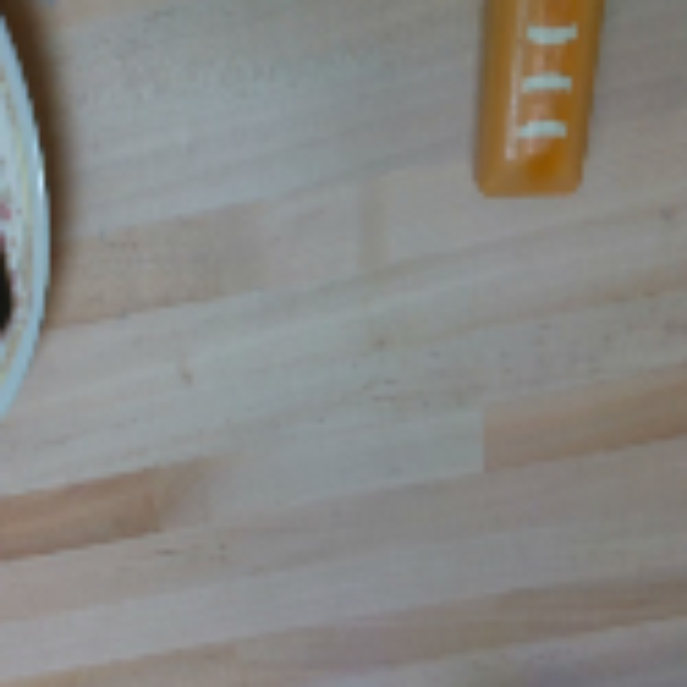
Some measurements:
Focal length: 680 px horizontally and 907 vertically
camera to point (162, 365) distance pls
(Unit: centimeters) 35.7 centimeters
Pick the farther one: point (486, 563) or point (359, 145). point (486, 563)
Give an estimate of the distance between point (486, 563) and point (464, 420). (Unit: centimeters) 7.7 centimeters
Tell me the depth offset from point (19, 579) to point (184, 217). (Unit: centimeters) -7.8 centimeters
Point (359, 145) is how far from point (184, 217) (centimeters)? 8.9 centimeters
